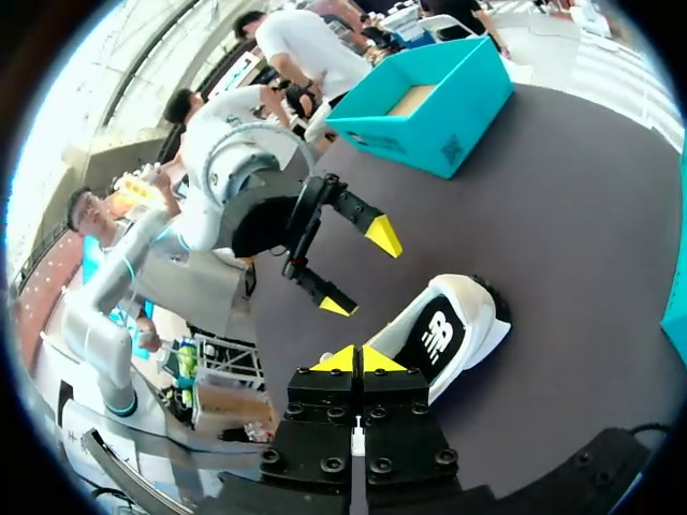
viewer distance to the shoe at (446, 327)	8.1 in
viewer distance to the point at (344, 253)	18.7 in
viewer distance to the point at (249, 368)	71.3 in
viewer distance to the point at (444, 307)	8.1 in
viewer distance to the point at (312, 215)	9.1 in
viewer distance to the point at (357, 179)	21.6 in
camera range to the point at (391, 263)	14.9 in
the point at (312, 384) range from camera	2.8 in
